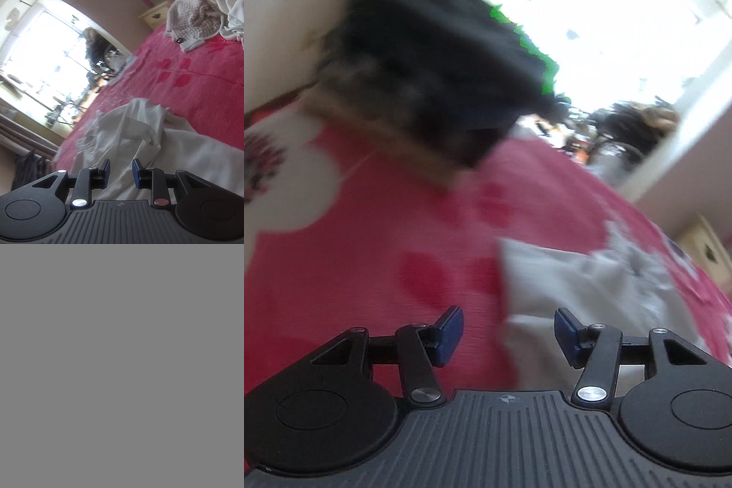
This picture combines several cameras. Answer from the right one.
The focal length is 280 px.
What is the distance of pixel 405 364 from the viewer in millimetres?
78

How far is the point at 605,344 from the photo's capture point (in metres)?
0.086

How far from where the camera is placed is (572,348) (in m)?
0.109

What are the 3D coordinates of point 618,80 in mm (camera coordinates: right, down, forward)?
(1350, -1764, 2395)

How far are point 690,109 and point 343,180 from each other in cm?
183.7

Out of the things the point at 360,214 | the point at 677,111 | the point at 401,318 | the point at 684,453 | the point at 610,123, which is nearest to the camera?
the point at 684,453

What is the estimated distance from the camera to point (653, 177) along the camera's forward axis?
1441mm

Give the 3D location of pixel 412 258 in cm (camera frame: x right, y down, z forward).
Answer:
(-6.5, 1.3, 23.7)

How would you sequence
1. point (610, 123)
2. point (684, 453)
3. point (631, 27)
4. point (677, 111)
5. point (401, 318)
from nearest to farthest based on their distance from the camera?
point (684, 453), point (401, 318), point (677, 111), point (610, 123), point (631, 27)

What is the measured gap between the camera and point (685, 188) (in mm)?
1420

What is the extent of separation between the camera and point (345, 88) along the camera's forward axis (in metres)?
0.232

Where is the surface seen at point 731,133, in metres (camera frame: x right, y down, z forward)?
(1.456, -0.689, 1.123)

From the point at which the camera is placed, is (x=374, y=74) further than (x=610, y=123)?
No

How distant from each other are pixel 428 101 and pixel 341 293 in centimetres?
18.5

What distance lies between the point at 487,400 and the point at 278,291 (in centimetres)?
17.6

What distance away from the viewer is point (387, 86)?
232 millimetres

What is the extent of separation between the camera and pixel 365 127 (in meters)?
0.261

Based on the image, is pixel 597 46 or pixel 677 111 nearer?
pixel 677 111

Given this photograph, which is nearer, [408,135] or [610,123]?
[408,135]

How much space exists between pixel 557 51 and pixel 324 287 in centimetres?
306.2

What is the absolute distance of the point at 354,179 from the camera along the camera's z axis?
0.859 ft

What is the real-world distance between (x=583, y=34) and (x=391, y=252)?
305.3 cm

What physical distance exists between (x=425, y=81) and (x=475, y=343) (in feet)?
0.763
